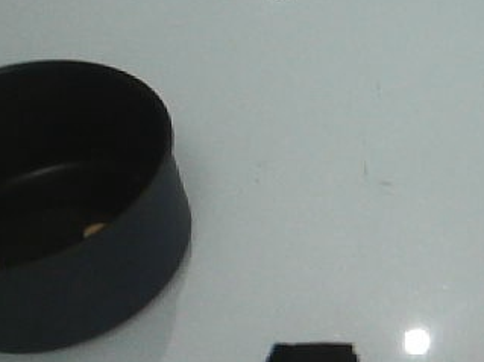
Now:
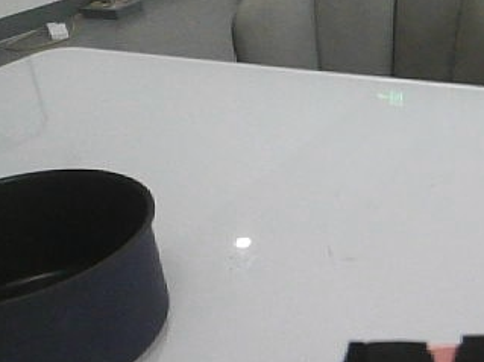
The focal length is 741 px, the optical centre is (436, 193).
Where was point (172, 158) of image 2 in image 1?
[196, 3]
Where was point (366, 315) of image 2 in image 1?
[398, 262]
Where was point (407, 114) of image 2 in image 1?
out of view
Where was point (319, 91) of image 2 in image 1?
out of view
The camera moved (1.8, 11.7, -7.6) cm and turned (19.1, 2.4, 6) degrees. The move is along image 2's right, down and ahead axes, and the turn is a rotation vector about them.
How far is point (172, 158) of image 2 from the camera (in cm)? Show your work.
In image 1: (196, 3)
Lens distortion: small
Corrected for the turn = (196, 3) rotated by (-19.1, -2.4, -6) degrees = (161, 280)
Disparity in y = 280 - 158 = 122 px
Pixels from centre = 280 - 193 = 87 px
Depth = (focal length * move down - pixels from centre * move ahead) / disparity = (741 * 11.7 - 87 * (-7.6)) / 122 = (8669.7 - (-661.2)) / 122 = 9330.9 / 122 = 76.5 cm
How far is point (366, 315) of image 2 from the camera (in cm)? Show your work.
In image 1: (398, 262)
Lens distortion: small
Corrected for the turn = (398, 262) rotated by (-19.1, -2.4, -6) degrees = (384, 536)
Disparity in y = 536 - 315 = 221 px
Pixels from centre = 536 - 193 = 343 px
Depth = (focal length * move down - pixels from centre * move ahead) / disparity = (741 * 11.7 - 343 * (-7.6)) / 221 = (8669.7 - (-2606.8)) / 221 = 11276.5 / 221 = 51.0 cm
